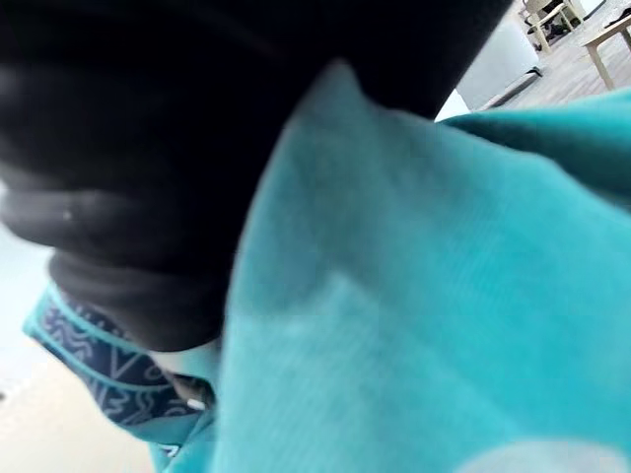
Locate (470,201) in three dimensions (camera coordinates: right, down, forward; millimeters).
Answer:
(35, -10, 65)

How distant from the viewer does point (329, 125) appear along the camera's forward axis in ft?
0.218

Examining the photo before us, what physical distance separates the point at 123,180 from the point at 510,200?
0.268 feet

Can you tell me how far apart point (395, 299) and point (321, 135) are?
0.039 metres

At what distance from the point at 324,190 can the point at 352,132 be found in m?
0.014

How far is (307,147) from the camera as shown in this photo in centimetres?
6.6

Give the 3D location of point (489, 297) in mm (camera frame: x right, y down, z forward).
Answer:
(39, 10, 64)

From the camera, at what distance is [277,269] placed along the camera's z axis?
0.204 feet

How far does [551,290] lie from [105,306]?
0.308 ft

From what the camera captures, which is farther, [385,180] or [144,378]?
[144,378]

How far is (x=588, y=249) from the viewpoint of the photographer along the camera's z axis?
0.197 ft

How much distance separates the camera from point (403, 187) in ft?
0.206

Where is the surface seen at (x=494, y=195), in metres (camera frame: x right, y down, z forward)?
(0.040, -0.012, 0.065)

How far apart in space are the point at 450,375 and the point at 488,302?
0.058 ft

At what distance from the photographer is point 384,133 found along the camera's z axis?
6.3 centimetres

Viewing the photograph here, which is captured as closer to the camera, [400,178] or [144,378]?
[400,178]

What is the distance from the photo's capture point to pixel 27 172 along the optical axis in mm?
60

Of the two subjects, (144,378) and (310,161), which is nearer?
(310,161)

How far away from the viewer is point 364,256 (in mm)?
59

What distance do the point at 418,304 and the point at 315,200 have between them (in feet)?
0.099

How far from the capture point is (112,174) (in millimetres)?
60
